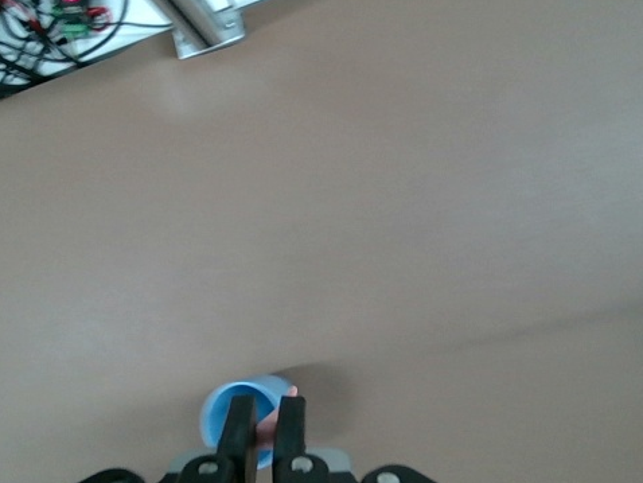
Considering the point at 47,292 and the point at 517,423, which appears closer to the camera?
the point at 517,423

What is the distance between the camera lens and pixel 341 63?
0.59 metres

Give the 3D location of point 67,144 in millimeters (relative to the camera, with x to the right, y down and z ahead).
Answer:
(-320, -122, 640)

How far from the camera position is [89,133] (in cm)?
63.6

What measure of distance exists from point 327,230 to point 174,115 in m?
0.23

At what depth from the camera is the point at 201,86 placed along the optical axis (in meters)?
0.61

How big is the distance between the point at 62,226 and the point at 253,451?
1.911ft

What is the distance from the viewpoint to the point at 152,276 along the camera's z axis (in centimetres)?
61.1

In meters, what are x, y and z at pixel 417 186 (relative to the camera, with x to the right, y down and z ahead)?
(0.103, -0.059, 0.564)

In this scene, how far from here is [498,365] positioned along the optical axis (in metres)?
0.54

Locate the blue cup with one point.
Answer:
(213, 419)

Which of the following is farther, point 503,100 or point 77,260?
point 77,260

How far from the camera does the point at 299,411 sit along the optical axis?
148mm

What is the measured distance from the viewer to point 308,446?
570 millimetres

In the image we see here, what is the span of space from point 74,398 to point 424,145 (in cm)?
50.8

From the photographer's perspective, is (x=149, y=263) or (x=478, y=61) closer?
(x=478, y=61)

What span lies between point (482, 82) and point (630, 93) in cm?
14.5

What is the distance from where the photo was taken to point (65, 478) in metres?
0.61
